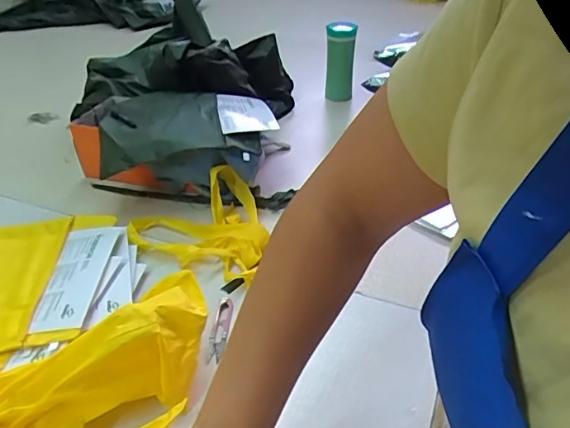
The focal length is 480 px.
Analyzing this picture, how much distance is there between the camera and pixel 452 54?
0.929ft

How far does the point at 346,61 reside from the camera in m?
1.37

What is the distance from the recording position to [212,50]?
1.12 meters

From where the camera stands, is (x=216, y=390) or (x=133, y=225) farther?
(x=133, y=225)

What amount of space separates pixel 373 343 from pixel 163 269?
34.3 centimetres

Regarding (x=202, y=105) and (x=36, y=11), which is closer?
(x=202, y=105)

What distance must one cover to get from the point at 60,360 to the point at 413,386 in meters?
0.40

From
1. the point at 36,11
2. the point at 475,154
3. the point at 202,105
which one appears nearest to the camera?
the point at 475,154

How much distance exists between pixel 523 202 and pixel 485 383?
0.269ft

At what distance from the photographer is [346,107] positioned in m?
1.38

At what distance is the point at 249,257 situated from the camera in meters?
0.75

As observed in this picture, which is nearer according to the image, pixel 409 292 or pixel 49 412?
pixel 49 412

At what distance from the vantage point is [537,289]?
0.694ft

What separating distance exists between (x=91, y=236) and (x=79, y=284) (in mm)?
118

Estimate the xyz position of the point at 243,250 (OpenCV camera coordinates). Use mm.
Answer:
(-65, 57, 753)

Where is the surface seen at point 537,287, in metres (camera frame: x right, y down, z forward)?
(0.111, 0.032, 0.212)

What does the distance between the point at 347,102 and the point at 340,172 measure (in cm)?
105.9

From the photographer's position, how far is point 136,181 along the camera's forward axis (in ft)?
3.10

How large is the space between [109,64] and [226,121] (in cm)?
46.8

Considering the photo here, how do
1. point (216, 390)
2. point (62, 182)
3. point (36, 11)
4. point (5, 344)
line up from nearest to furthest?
point (216, 390) < point (5, 344) < point (62, 182) < point (36, 11)

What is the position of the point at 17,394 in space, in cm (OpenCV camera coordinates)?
(-28.4, 19.1, 51.1)

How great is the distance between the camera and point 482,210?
23.2 cm

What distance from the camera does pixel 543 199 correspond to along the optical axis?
202mm
